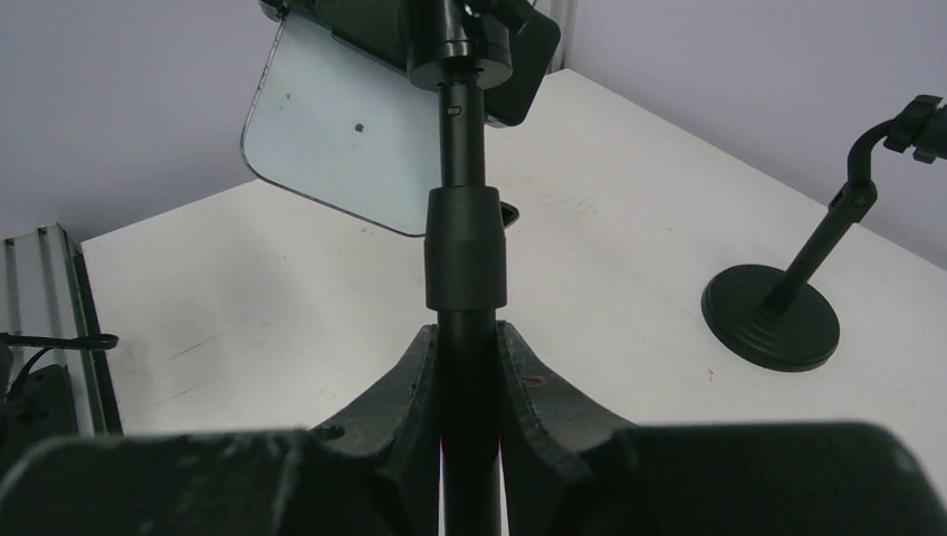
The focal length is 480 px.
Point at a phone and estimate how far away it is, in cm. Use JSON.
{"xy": [340, 140], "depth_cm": 15.4}
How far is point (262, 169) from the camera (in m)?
0.153
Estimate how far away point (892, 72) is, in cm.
46.4
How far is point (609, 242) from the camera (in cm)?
50.4
